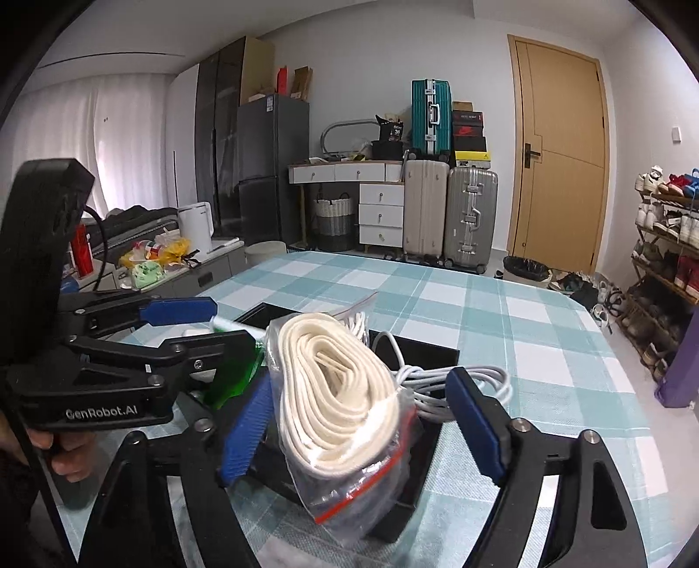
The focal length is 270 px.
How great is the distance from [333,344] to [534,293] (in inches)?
18.70

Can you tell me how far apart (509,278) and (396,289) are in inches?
35.50

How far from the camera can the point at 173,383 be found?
0.09 meters

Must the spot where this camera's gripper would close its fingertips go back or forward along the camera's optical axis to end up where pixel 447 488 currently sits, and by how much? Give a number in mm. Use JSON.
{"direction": "forward", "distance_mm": 20}

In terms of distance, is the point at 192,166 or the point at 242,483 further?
the point at 192,166

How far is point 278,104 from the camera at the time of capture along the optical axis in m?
1.75

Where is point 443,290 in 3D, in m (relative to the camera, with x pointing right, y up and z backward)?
(0.142, 0.021, -0.454)

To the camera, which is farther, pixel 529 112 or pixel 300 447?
pixel 529 112

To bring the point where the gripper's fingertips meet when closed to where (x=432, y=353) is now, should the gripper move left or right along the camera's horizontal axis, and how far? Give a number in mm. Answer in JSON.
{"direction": "right", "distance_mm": 48}

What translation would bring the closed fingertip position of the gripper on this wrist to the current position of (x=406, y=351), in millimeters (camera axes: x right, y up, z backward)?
(31, 2, -60)

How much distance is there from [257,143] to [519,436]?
2.59m

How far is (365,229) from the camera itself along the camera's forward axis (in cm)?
203.1

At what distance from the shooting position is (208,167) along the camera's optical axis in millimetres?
2284

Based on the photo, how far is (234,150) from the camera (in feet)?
6.89

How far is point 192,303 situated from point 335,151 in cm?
243.5

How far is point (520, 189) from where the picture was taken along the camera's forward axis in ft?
6.01

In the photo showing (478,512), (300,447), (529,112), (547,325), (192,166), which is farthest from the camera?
(192,166)

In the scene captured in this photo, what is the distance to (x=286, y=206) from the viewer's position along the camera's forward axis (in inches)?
87.25

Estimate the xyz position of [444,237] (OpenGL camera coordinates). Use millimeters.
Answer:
(594, 472, -1845)

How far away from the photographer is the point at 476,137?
5.010 feet

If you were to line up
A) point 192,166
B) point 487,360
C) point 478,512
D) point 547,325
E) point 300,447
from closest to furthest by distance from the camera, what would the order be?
point 300,447 → point 478,512 → point 487,360 → point 547,325 → point 192,166

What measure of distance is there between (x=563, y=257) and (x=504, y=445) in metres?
2.61

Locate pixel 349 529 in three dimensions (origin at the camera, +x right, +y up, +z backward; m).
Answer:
(-0.006, -0.103, -0.089)

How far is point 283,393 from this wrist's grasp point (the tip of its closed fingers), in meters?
0.04

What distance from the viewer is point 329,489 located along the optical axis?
87 millimetres

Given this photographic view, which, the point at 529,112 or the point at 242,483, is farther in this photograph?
the point at 529,112

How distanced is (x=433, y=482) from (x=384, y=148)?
2.04 m
